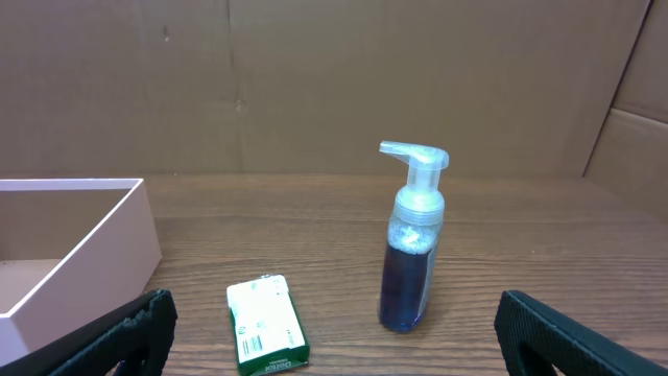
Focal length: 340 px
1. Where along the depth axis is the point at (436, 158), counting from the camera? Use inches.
I'd estimate 11 in.
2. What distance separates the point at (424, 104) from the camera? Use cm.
I'd say 59 cm.
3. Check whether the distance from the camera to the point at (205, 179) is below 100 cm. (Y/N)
Y
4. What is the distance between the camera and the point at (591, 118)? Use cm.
61 cm, roughly.
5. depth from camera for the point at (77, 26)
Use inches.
Looks like 20 in.
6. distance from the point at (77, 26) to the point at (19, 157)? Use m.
Estimated: 0.27 m.
